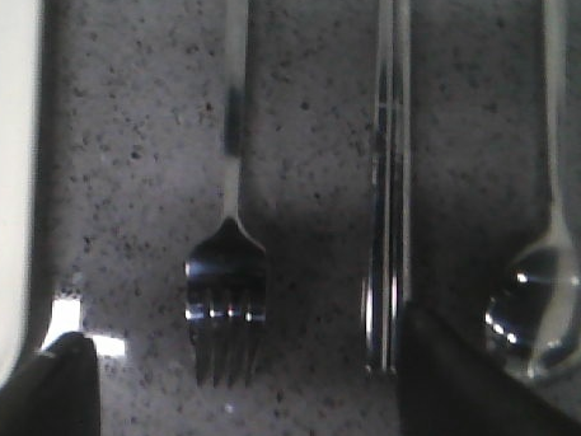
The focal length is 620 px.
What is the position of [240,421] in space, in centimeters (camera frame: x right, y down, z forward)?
(-1.5, 6.3, 19.5)

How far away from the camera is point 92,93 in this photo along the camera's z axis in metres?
0.189

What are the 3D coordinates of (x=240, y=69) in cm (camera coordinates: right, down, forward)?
(-1.5, -4.6, 19.3)

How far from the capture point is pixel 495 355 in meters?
0.202

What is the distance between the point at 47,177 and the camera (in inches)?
7.38

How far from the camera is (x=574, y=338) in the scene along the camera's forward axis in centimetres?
20.3

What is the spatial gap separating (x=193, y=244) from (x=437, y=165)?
8.0cm

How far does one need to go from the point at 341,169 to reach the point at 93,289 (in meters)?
0.085

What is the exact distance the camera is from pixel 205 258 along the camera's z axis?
187 mm

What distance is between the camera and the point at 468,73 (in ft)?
0.660

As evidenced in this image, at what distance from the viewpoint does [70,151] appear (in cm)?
18.8

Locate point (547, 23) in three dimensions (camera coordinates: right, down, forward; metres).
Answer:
(0.080, -0.061, 0.203)

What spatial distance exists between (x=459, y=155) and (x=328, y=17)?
60 millimetres

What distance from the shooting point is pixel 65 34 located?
0.616ft

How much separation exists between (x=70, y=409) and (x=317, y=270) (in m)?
0.110

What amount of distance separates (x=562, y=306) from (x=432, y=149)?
0.206ft

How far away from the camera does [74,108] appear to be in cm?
18.8

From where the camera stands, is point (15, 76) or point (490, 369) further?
point (15, 76)

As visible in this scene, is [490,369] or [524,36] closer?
[490,369]

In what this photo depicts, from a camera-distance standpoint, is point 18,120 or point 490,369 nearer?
point 490,369

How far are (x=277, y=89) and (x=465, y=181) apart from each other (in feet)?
0.215
